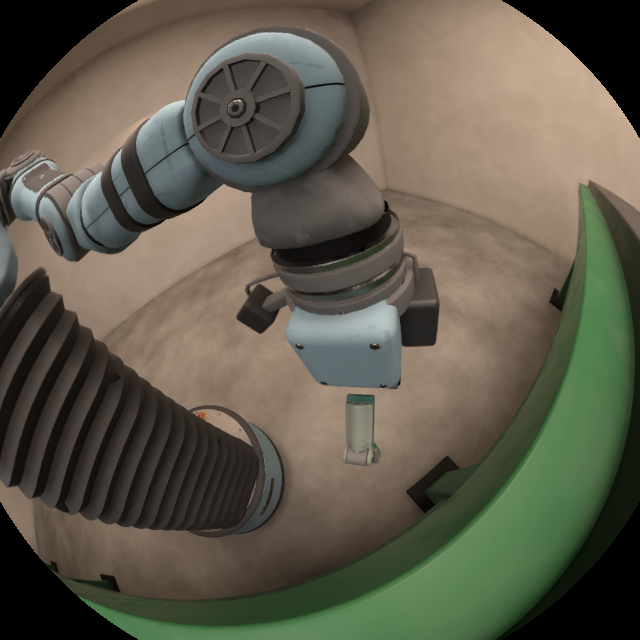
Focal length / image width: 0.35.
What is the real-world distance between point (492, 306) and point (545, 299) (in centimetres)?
51.2

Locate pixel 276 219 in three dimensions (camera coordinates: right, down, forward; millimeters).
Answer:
(-15, -34, 68)

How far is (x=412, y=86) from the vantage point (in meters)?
1.314

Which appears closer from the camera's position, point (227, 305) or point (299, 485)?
point (299, 485)

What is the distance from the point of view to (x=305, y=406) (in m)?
0.909

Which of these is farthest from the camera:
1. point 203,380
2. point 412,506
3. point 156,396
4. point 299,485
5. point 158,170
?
point 203,380

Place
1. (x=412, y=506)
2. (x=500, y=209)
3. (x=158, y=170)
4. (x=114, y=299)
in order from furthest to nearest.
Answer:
1. (x=114, y=299)
2. (x=500, y=209)
3. (x=412, y=506)
4. (x=158, y=170)

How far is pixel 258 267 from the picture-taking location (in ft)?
6.030

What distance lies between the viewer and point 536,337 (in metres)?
0.800

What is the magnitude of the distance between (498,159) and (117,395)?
9.071 ft

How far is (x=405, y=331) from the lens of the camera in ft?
0.372

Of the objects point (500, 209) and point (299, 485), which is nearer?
point (299, 485)

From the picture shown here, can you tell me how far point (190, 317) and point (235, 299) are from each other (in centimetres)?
42.7

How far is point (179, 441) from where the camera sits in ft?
0.991

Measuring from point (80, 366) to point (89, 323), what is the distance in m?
2.907

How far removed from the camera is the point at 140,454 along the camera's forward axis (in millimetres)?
217

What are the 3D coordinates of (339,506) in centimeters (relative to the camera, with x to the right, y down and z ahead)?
(7.0, 66.5, 59.2)

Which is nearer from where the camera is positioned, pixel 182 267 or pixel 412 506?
pixel 412 506

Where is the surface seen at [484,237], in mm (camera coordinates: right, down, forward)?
(1476, -740, 1509)

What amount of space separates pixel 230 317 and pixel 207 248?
3.957 ft

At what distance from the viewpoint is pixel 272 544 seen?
0.506 m

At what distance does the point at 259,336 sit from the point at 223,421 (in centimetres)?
64.6

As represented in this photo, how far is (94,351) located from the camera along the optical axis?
19.7 cm
